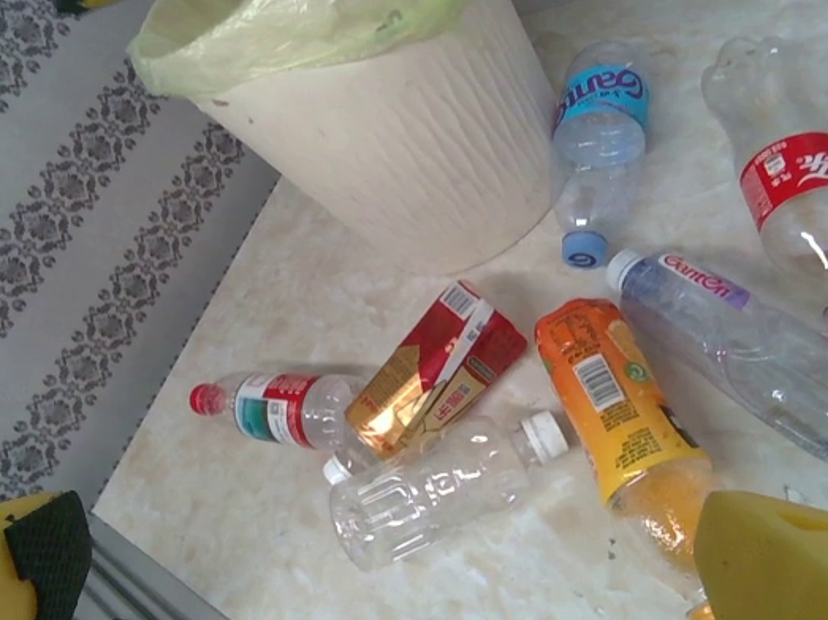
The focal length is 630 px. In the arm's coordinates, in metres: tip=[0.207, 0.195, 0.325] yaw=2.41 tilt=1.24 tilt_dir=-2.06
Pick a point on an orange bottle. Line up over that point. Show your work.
Orange bottle: pixel (619, 408)
Where the gripper would land: below the image
Gap right in the image ≈ -0.017 m
Gap up in the image ≈ 0.143 m
Image right, in the arm's axes = (cos(yaw), sin(yaw)) = (cos(2.41), sin(2.41)) = (-0.744, 0.668)
Image up, in the arm's axes = (-sin(yaw), cos(yaw)) = (-0.668, -0.744)
Move = gap right · image right + gap up · image up = -0.017 · (-0.744, 0.668) + 0.143 · (-0.668, -0.744) = (-0.083, -0.118) m
New position = tip + move = (0.207, 0.195) + (-0.083, -0.118) = (0.124, 0.077) m
Distance to move = √((-0.083)² + (-0.118)²) = 0.144 m
Lined up before the move (within 0.02 m)? 0.144 ≥ 0.02, so no
